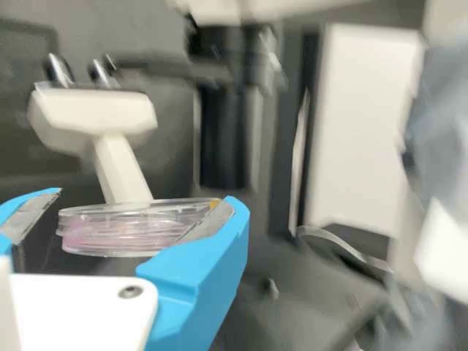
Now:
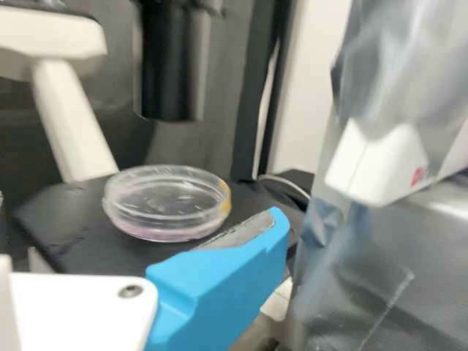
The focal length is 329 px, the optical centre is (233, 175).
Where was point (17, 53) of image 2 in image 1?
[80, 131]
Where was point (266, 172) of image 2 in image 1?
[304, 223]
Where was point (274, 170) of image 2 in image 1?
[312, 220]
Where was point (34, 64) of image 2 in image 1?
[94, 140]
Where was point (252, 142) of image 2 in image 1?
[288, 193]
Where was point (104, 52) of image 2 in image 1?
[155, 125]
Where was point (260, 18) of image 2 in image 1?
[289, 76]
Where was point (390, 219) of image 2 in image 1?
out of view
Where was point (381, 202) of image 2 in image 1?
out of view
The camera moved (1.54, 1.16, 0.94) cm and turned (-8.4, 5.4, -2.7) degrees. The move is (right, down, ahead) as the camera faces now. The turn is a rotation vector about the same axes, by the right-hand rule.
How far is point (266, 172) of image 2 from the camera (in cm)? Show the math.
In image 1: (304, 223)
Lens distortion: small
Without the rotation = (304, 223) rotated by (8.4, -5.4, 2.7) degrees = (270, 177)
Disparity in y = 177 - 172 = 5 px, too small to triangulate
Estimated depth ≈ 102.8 cm
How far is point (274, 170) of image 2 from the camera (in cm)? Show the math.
In image 1: (312, 220)
Lens distortion: small
Without the rotation = (312, 220) rotated by (8.4, -5.4, 2.7) degrees = (278, 174)
Disparity in x = 278 - 274 = 4 px, too small to triangulate
Estimated depth ≈ 101.5 cm
